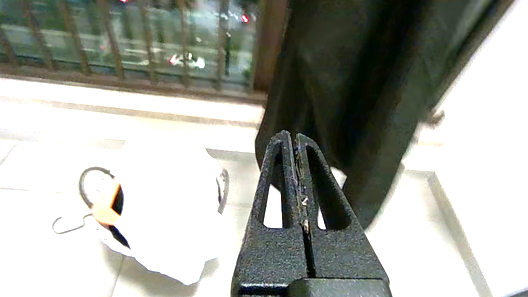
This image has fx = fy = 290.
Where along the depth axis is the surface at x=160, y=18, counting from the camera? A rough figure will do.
I'd say 98cm.
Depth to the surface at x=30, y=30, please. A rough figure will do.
It's 100cm away.
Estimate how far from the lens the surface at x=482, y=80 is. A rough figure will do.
Estimated at 105cm.
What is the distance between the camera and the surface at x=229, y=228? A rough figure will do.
I'd say 115cm.
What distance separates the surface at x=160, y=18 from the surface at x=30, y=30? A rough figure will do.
It comes to 44cm.
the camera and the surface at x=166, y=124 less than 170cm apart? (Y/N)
Y
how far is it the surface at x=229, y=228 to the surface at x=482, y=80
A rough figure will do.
That's roughly 111cm.
